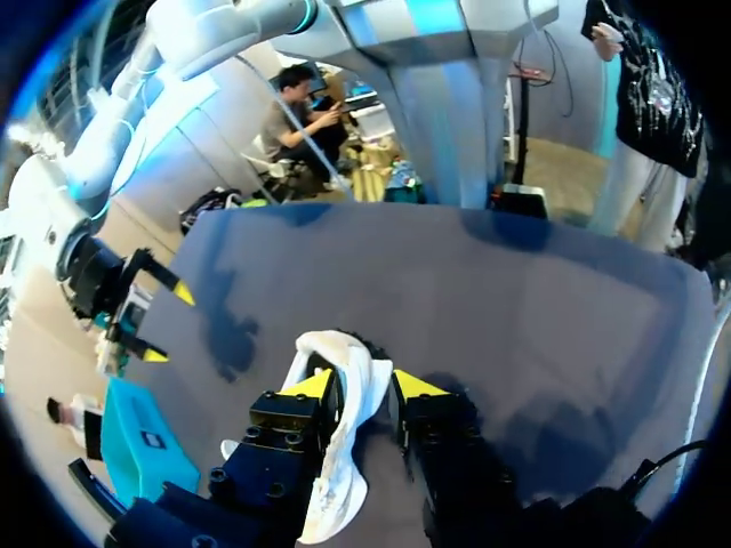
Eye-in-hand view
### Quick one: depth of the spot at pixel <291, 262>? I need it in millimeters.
The spot at pixel <291, 262> has a depth from the camera of 454 mm.

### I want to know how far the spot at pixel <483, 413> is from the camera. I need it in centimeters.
The spot at pixel <483, 413> has a depth from the camera of 22 cm.

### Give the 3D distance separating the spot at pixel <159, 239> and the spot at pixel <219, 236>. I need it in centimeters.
The Euclidean distance from the spot at pixel <159, 239> to the spot at pixel <219, 236> measures 166 cm.

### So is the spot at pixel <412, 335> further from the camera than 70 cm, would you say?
No

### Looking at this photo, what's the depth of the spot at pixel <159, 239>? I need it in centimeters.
In this image, the depth of the spot at pixel <159, 239> is roughly 155 cm.

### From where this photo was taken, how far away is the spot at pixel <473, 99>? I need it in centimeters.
The z-distance from the camera to the spot at pixel <473, 99> is 42 cm.

